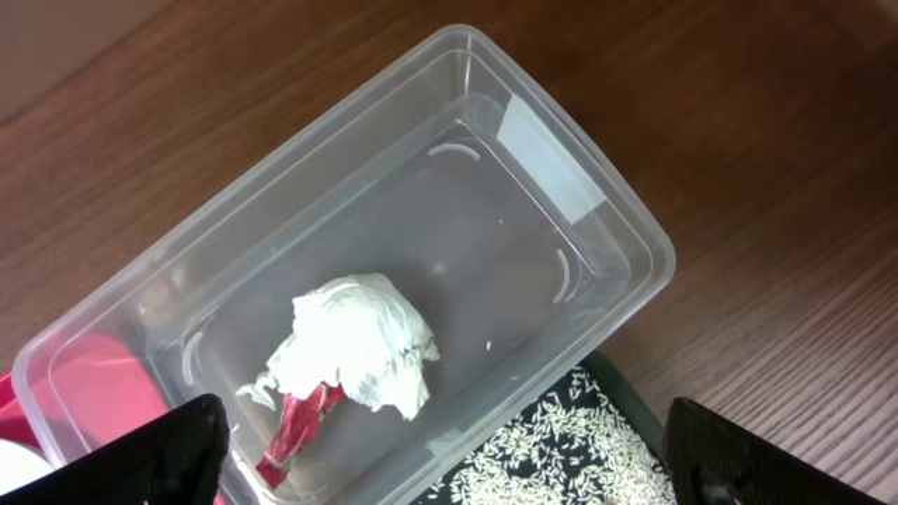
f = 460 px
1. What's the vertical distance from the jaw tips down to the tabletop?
239 mm
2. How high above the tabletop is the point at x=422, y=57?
97 mm
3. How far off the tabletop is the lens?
338 mm
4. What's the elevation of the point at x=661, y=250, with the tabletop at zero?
105 mm
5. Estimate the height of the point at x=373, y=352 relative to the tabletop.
40 mm
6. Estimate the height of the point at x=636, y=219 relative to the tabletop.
101 mm
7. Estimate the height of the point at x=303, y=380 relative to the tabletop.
34 mm
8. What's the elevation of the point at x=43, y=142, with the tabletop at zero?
0 mm
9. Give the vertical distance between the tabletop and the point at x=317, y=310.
41 mm
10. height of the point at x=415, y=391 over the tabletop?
18 mm
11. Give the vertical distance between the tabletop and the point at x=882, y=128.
0 mm
